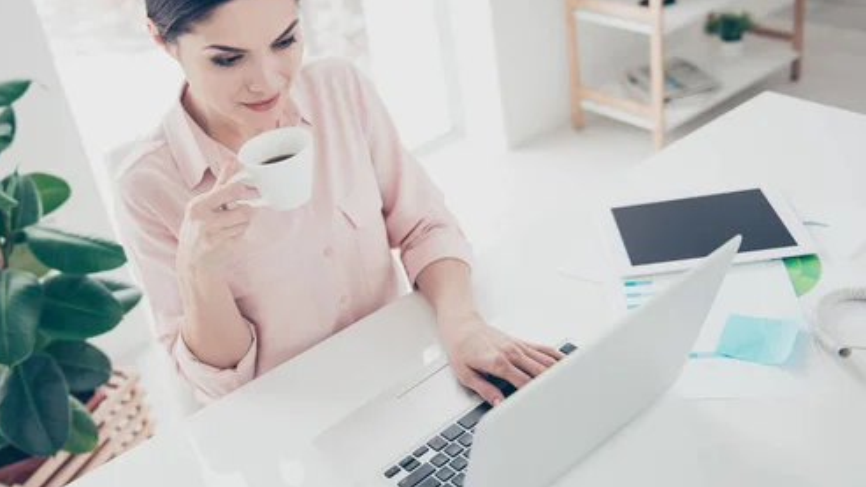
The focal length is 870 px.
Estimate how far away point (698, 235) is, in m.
1.249
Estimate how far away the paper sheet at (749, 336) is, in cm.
106.0
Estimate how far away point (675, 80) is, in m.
3.096
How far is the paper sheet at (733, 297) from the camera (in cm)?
113.8
